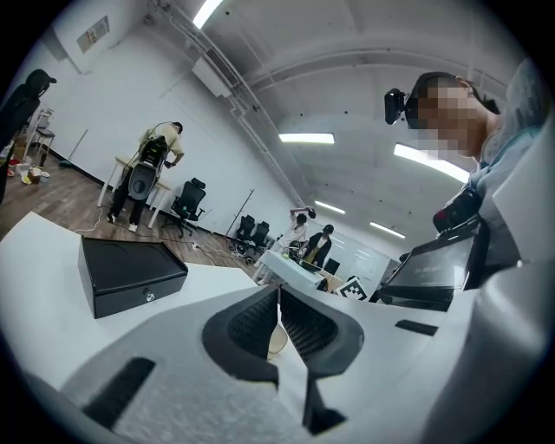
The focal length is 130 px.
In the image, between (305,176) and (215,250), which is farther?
(305,176)

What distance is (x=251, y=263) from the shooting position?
3.105 m

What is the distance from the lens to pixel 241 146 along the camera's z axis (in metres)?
3.213

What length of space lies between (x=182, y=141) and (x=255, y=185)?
2.362 metres

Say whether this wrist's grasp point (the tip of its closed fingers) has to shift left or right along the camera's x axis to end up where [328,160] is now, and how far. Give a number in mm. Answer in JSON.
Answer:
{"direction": "right", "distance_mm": 1475}

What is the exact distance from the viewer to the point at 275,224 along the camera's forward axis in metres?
5.525

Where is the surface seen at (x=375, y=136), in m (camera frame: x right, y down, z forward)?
(1.946, -1.675, 1.985)

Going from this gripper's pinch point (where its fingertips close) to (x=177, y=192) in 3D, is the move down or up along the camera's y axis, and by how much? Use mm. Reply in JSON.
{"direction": "up", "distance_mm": 661}

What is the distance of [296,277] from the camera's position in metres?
1.496

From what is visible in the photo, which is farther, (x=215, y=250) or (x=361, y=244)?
(x=361, y=244)

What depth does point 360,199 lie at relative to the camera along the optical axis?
4215 mm

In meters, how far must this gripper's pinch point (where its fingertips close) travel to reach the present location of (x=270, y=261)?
1.671

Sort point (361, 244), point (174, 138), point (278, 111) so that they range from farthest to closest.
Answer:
1. point (361, 244)
2. point (278, 111)
3. point (174, 138)

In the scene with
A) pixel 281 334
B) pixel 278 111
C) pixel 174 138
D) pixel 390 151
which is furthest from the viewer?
pixel 278 111

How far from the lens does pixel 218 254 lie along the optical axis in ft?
8.138

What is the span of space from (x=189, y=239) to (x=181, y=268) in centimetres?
244.2

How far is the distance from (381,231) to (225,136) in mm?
5918

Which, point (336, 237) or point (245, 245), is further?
point (336, 237)

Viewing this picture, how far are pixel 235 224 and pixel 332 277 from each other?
340.5cm

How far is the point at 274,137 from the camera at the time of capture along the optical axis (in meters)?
3.346

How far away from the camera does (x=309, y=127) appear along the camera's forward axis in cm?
274.7

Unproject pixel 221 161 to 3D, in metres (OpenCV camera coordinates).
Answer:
(-1.393, -1.470, 2.973)

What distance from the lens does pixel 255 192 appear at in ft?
13.606

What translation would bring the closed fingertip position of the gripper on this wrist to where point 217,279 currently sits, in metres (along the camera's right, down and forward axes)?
(-0.248, 0.184, 0.361)

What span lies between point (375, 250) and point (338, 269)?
1514mm

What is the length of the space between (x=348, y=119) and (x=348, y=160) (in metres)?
1.219

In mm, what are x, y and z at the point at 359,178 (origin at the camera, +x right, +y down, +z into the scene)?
(2387, -1231, 3355)
